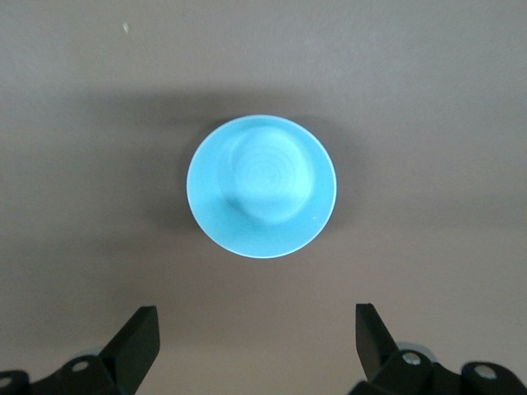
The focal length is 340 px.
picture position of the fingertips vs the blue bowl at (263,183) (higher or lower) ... lower
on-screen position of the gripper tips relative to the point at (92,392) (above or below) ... above
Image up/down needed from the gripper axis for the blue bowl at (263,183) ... up
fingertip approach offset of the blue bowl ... 154 millimeters
